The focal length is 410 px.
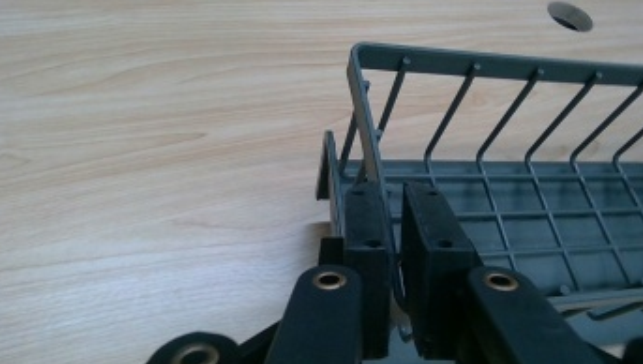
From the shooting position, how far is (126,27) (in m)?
0.303

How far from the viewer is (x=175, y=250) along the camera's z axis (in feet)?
0.701

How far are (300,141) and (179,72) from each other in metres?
0.099

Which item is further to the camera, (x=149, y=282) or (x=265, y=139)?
(x=265, y=139)

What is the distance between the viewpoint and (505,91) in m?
0.321

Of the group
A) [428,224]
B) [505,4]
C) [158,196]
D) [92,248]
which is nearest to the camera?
[428,224]

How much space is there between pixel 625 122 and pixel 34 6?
45.8cm

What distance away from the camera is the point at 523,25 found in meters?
0.380

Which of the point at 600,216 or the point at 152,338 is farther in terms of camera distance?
the point at 600,216

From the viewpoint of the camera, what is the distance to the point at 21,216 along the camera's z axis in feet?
0.705

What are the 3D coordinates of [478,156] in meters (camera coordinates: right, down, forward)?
(0.089, -0.014, 0.225)

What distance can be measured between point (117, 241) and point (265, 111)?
11.9 cm

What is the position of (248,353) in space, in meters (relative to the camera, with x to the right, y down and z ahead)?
(-0.011, 0.027, 0.063)

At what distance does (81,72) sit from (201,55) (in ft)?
0.248

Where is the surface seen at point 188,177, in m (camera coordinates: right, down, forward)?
(-0.076, -0.003, 0.240)

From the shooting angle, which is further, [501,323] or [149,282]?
[149,282]

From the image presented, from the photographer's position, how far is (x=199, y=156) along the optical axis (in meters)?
0.249

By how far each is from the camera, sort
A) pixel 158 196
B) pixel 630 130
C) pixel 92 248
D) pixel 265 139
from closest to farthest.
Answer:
pixel 92 248, pixel 158 196, pixel 265 139, pixel 630 130

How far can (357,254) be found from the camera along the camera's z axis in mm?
79

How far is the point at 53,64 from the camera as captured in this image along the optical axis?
27.5 centimetres

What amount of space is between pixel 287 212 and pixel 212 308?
65 mm

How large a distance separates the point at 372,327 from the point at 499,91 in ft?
0.964

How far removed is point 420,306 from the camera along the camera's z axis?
8.0cm
